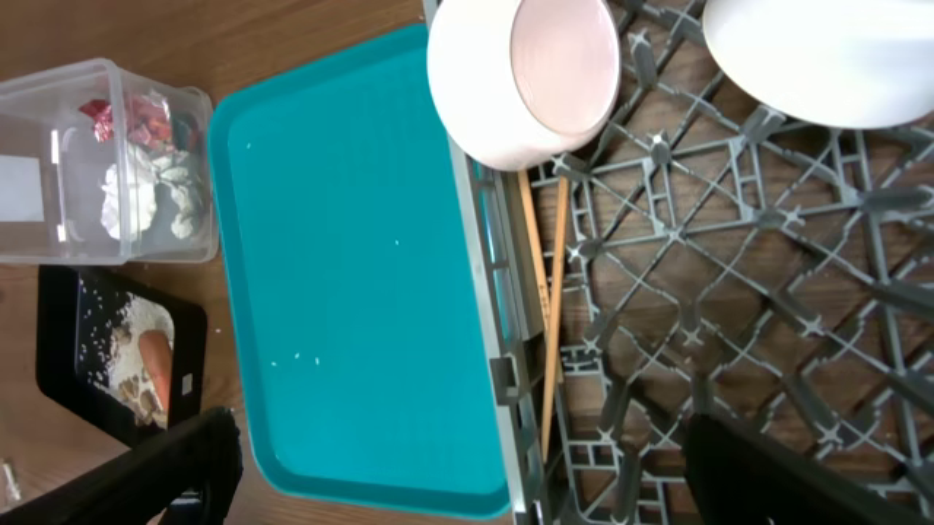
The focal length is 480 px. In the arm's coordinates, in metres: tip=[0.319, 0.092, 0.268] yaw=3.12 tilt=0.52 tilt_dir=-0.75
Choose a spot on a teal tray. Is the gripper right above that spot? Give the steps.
Teal tray: pixel (368, 393)
Going straight down, the gripper lands at: (612, 278)
Offset right in the image ≈ -0.216 m
Offset up in the image ≈ -0.122 m
Image right, in the arm's axes = (cos(yaw), sin(yaw)) = (cos(3.12), sin(3.12)) = (-1.000, 0.022)
Image up, in the arm's axes = (-sin(yaw), cos(yaw)) = (-0.022, -1.000)
Move = offset right × image right + offset up × image up = -0.216 × (-1.000, 0.022) + (-0.122) × (-0.022, -1.000) = (0.219, 0.117) m
Goal = tip + move = (0.319, 0.092) + (0.219, 0.117) = (0.538, 0.209) m
Length of the move = √(0.219² + 0.117²) = 0.248 m
Lined up (within 0.02 m)? 0.248 ≥ 0.02, so no
